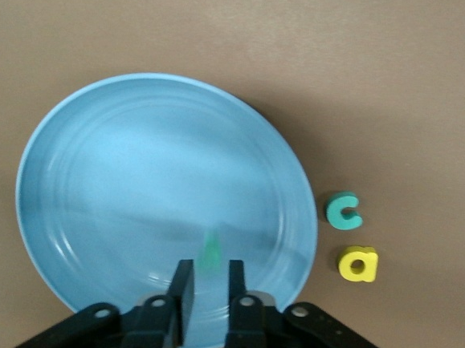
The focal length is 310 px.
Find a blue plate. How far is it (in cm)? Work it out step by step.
Location: (130, 181)
Opposite edges: (21, 158), (315, 254)
Span in pixels = sqrt((315 - 21)^2 + (254 - 158)^2) = 309 px
Physical span: about 19.4 cm
Depth = focal length * physical span / span in pixels = 310 * 19.4 / 309 = 19.5 cm
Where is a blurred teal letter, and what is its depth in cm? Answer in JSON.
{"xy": [210, 252], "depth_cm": 22.3}
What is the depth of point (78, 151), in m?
0.206
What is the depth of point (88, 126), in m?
0.198
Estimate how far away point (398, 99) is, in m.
0.187
